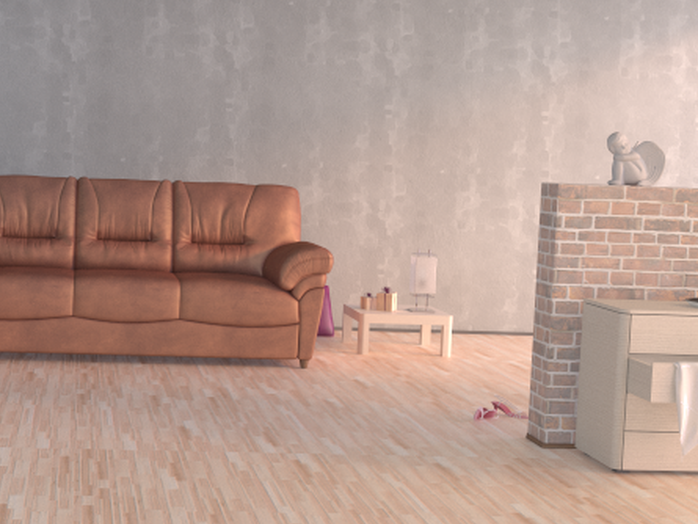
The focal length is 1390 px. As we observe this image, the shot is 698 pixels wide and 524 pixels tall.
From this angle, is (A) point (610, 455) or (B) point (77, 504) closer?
(B) point (77, 504)

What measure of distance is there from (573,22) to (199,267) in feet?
10.5

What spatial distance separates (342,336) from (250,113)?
62.9 inches

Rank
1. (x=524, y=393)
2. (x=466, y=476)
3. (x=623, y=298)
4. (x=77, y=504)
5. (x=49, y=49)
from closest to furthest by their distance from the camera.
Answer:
(x=77, y=504)
(x=466, y=476)
(x=623, y=298)
(x=524, y=393)
(x=49, y=49)

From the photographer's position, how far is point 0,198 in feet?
25.5

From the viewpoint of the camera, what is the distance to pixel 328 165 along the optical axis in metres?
9.14

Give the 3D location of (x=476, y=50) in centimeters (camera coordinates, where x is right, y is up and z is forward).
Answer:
(82, 138, 928)

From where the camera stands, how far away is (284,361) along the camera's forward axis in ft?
25.2

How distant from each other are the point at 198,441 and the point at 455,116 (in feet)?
14.5

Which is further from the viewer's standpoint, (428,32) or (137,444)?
(428,32)

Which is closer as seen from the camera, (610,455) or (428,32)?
(610,455)

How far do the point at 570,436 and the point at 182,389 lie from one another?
188 cm

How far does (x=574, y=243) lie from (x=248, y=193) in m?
2.88

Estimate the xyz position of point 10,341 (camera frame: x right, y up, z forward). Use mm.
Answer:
(-1764, -415, 7121)

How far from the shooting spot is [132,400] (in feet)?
20.4

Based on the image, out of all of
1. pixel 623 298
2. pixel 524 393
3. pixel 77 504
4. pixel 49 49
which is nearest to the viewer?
pixel 77 504

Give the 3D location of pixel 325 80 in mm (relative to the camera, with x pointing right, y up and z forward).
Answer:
(-157, 1180, 9094)

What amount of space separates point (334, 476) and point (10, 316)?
9.12ft

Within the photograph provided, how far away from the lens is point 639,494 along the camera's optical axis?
4971mm

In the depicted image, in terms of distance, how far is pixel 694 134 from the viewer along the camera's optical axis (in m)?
9.60

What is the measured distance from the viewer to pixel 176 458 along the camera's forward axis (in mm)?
5074

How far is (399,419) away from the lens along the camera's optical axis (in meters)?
6.13

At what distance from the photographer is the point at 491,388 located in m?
7.15
